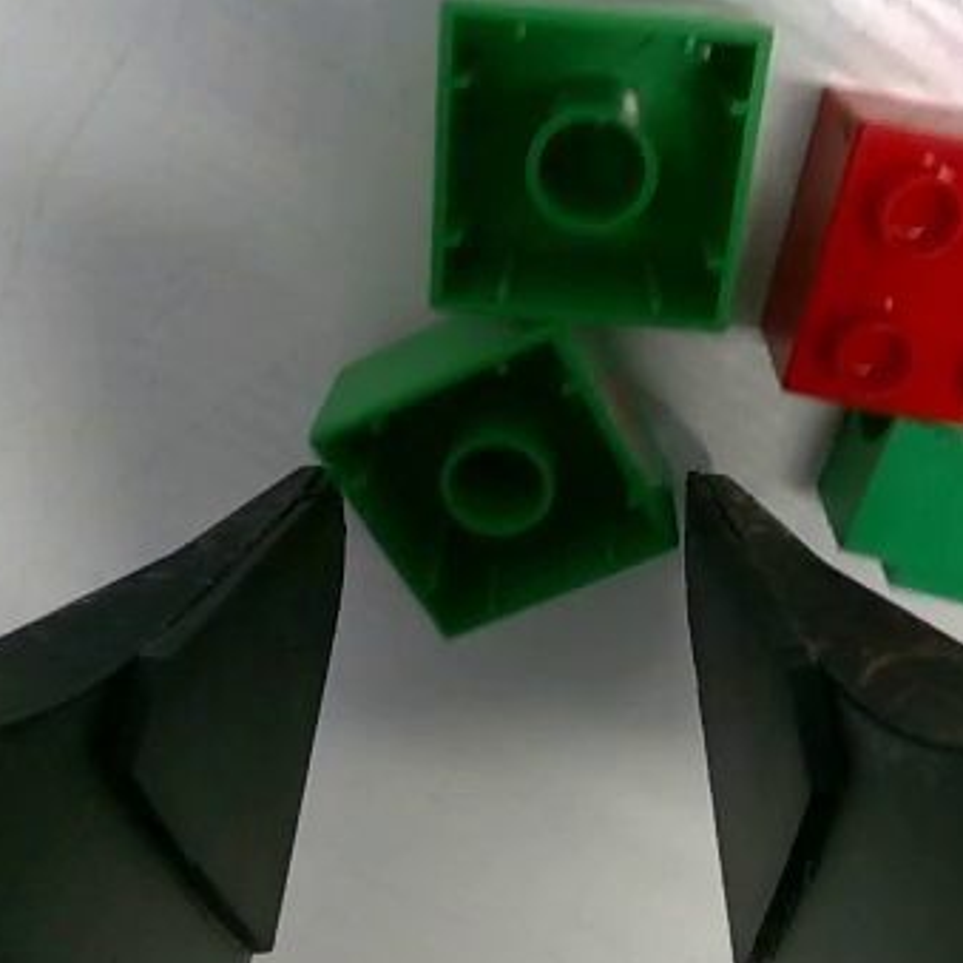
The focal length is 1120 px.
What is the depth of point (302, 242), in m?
0.140
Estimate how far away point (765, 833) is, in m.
0.090
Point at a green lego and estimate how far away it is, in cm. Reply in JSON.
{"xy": [600, 126], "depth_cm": 11.9}
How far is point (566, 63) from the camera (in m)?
0.118
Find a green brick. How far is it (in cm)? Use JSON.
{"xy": [916, 495], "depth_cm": 13.6}
